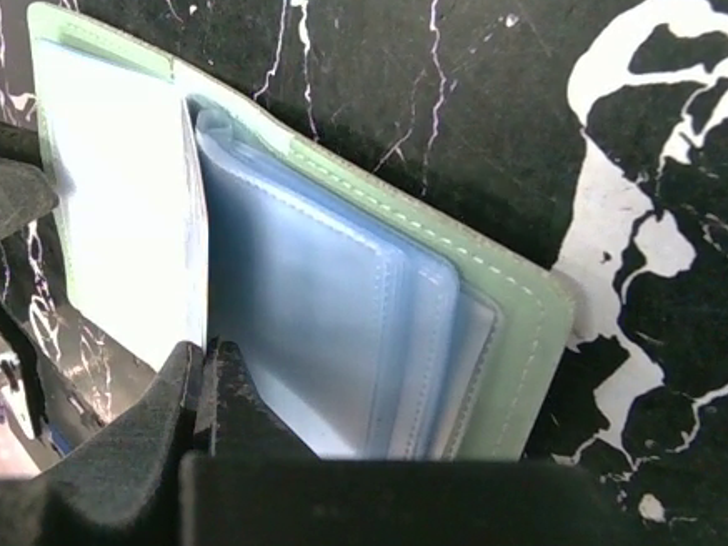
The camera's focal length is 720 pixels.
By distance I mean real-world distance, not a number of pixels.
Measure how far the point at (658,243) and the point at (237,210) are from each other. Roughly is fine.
about 7 cm
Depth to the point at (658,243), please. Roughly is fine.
about 10 cm
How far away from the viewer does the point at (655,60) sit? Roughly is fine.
about 9 cm
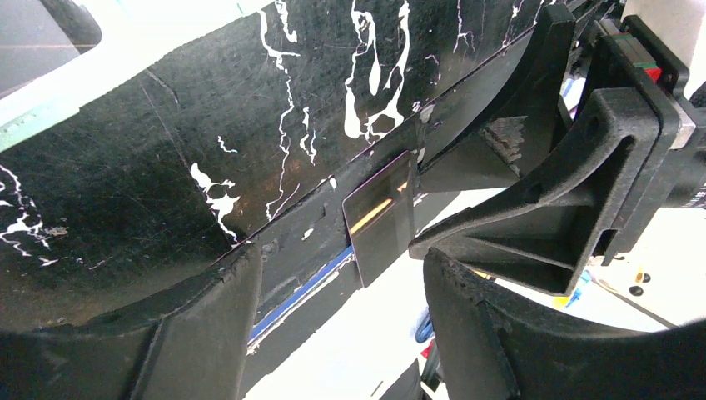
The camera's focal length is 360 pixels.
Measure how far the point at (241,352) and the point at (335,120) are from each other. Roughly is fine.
about 9 cm
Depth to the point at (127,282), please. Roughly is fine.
about 12 cm
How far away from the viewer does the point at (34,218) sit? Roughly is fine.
about 9 cm
